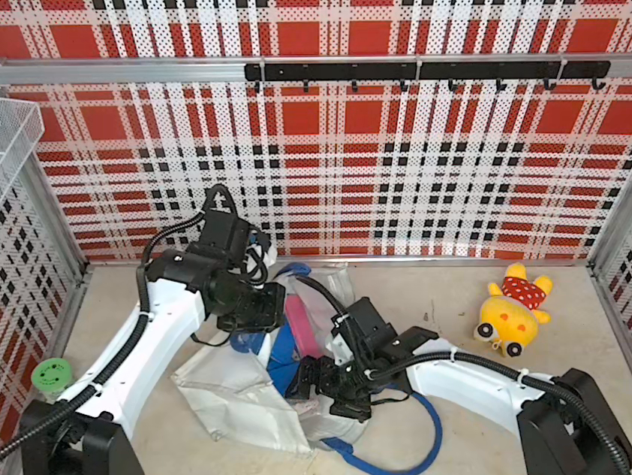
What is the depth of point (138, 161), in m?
1.077
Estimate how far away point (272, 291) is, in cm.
77.4
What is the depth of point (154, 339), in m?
0.551
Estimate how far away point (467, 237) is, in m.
1.254
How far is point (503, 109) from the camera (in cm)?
100.0
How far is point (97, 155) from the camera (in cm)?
106.3
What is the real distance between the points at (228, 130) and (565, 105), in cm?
61.4
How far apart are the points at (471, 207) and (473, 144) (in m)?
0.165
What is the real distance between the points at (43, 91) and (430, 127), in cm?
69.5
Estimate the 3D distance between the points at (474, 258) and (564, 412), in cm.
74.4
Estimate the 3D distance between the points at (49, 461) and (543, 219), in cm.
107.2
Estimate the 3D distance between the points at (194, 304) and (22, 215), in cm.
66.7
